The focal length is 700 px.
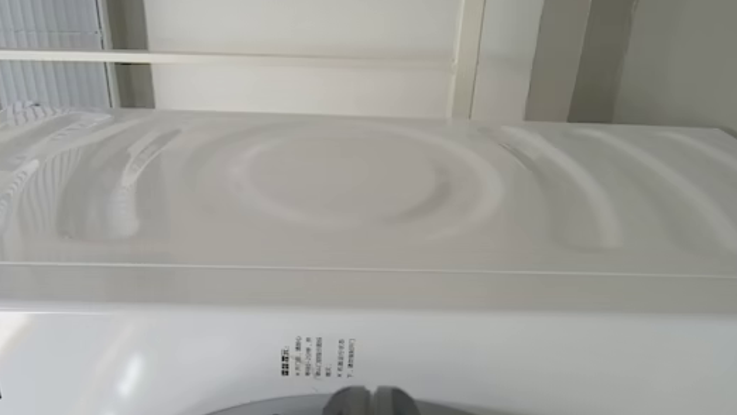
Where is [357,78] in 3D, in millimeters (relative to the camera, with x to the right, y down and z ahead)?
(-17, -209, 1170)

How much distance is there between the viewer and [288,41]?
114.0 cm

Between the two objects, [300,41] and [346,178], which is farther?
[300,41]

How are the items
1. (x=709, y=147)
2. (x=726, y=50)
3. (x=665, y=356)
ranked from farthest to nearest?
(x=726, y=50), (x=709, y=147), (x=665, y=356)

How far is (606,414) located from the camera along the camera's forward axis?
425 millimetres

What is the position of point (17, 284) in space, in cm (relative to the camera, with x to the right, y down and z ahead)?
(-20.5, 4.5, 39.6)

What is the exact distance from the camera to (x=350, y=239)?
0.46m

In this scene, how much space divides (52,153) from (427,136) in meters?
0.33

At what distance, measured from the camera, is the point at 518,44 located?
3.855 ft

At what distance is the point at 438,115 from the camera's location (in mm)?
1197

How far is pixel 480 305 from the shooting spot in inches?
15.64

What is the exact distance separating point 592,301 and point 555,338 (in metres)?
0.03

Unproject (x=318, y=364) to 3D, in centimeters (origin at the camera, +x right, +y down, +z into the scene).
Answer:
(-2.9, 9.3, 40.1)

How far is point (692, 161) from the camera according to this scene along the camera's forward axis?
63.7 cm

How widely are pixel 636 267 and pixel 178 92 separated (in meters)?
0.89

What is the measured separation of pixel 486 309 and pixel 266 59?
32.24 inches

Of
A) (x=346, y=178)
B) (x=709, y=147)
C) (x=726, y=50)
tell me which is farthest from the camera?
(x=726, y=50)

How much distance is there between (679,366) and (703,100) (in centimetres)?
50.7

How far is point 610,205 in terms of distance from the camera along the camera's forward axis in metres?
0.54

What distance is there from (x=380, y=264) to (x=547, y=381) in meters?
0.12

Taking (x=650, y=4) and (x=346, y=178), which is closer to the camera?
(x=346, y=178)

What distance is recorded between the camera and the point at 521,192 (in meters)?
0.55

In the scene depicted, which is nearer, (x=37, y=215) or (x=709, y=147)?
(x=37, y=215)
